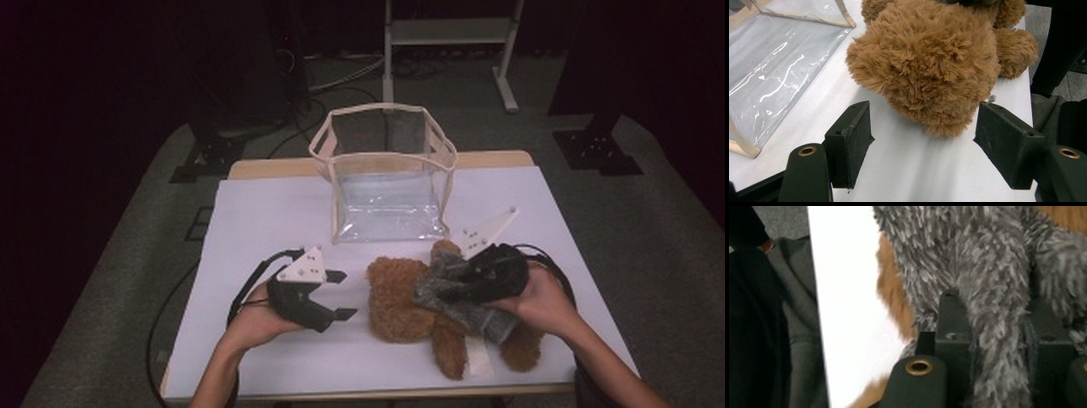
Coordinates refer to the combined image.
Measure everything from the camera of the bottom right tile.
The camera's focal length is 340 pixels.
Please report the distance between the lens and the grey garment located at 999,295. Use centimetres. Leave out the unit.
8.6
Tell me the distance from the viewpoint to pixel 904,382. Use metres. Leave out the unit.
0.068
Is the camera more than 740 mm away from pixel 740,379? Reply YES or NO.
NO.
